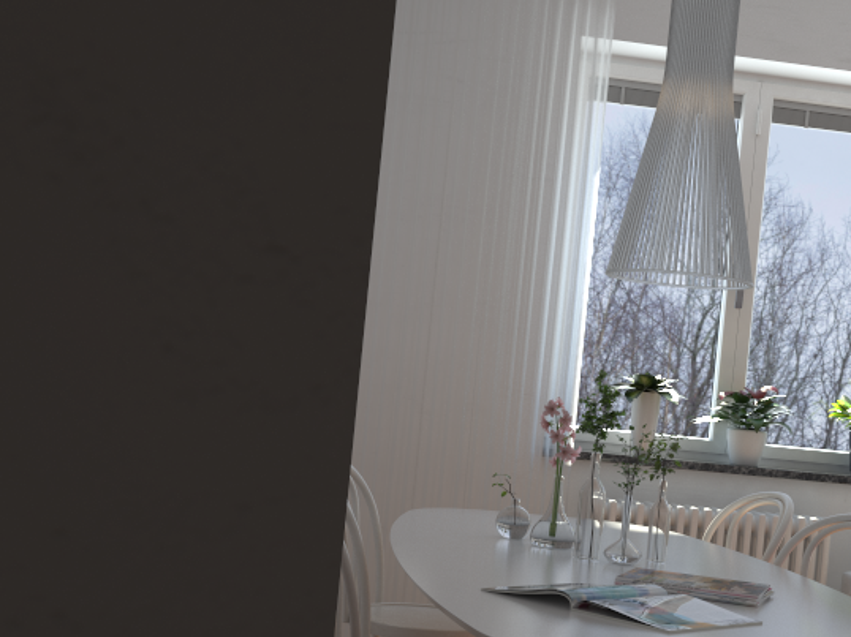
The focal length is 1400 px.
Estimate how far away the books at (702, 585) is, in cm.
268.9
